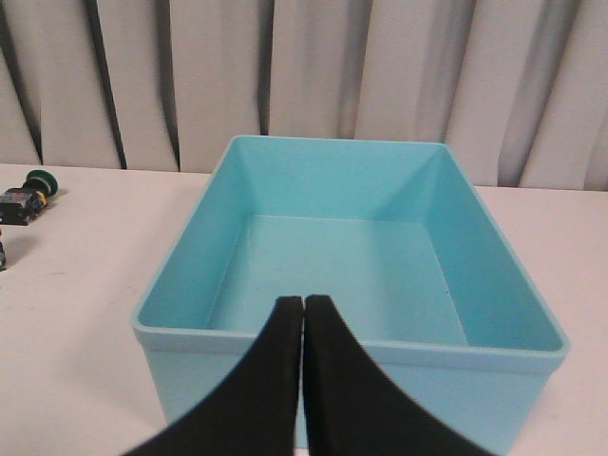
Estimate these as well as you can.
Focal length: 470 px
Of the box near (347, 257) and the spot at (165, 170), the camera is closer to the box near (347, 257).
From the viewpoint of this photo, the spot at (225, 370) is 0.27 meters away.
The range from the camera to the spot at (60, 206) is 0.58 meters.
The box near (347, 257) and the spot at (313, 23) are 0.28 meters apart.
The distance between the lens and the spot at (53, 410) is 0.33 meters.
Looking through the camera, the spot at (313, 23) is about 0.56 meters away.
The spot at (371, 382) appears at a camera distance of 0.08 meters.
